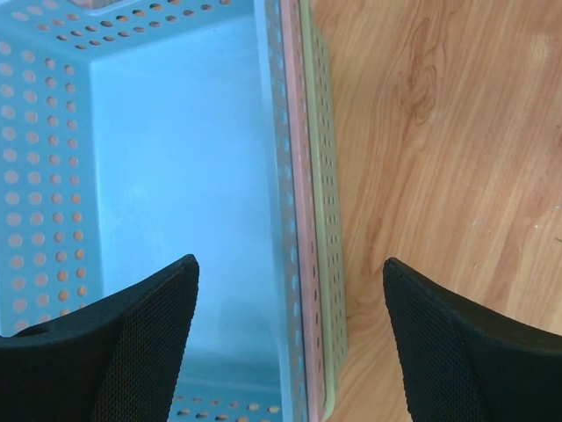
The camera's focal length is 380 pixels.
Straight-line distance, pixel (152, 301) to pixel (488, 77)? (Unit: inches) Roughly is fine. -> 11
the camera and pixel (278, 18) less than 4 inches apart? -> No.
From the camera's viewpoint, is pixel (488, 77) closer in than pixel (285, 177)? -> No.
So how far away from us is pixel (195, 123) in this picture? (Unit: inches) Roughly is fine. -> 12
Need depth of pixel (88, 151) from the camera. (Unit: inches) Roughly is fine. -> 13
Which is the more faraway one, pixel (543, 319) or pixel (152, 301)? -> pixel (543, 319)
